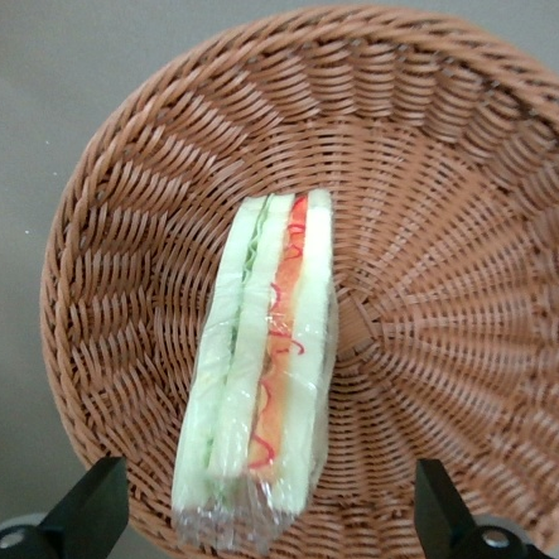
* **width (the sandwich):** 5.5 centimetres
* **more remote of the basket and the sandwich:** the basket
